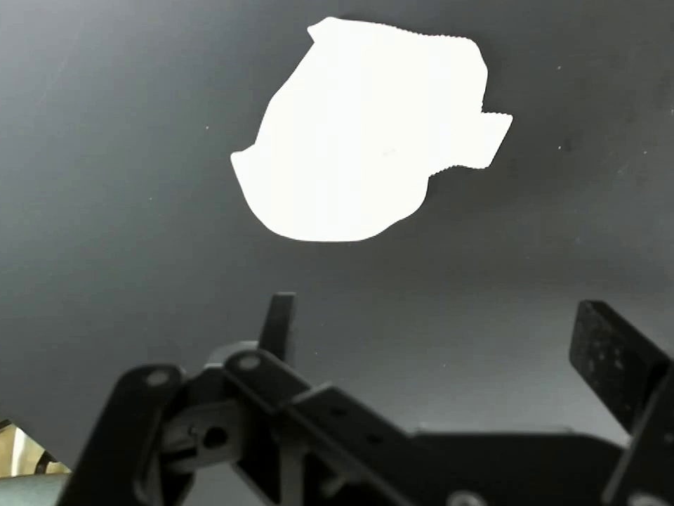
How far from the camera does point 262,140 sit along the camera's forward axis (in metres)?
0.283

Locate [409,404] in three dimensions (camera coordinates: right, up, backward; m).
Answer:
(0.068, -0.141, -0.477)

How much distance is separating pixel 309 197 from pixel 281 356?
179 millimetres

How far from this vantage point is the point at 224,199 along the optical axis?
0.375m

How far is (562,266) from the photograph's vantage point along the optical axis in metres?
0.398

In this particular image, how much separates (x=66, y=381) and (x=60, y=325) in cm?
6.5

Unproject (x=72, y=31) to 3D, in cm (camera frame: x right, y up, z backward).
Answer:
(-16.2, 13.6, -31.9)

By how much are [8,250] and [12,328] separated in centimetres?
7.9

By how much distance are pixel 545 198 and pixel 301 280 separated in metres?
0.193

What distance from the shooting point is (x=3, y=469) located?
3.903ft

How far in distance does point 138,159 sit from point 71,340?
0.186 meters

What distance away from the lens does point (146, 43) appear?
32.2cm

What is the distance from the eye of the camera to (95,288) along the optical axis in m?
0.416

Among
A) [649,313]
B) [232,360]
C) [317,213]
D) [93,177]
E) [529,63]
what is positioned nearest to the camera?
[232,360]

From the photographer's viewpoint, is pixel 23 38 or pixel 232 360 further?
pixel 23 38

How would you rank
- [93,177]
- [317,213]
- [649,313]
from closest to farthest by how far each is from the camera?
[317,213]
[93,177]
[649,313]

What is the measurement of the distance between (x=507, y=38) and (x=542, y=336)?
0.244 metres

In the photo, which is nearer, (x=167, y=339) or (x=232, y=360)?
(x=232, y=360)

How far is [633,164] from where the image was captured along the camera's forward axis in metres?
0.355

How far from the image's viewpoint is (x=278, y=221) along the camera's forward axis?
0.978 ft

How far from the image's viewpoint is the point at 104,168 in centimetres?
36.4

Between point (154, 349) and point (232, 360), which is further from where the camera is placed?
point (154, 349)

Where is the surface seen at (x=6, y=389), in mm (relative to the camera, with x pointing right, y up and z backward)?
(-302, -125, -474)
